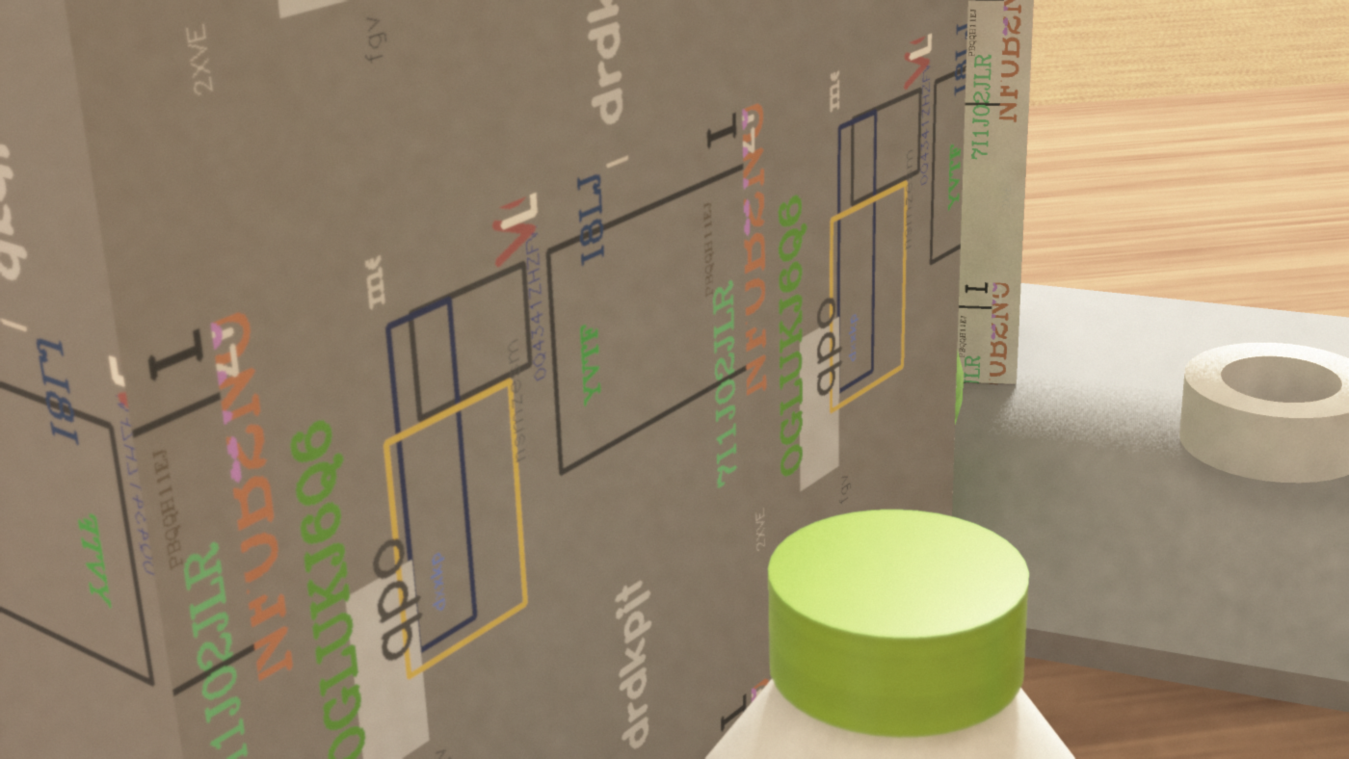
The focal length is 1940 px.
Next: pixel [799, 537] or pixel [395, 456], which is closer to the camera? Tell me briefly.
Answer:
Pixel [799, 537].
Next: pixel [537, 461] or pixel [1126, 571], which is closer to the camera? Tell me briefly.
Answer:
Pixel [537, 461].
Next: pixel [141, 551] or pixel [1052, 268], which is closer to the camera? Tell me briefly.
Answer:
Pixel [141, 551].
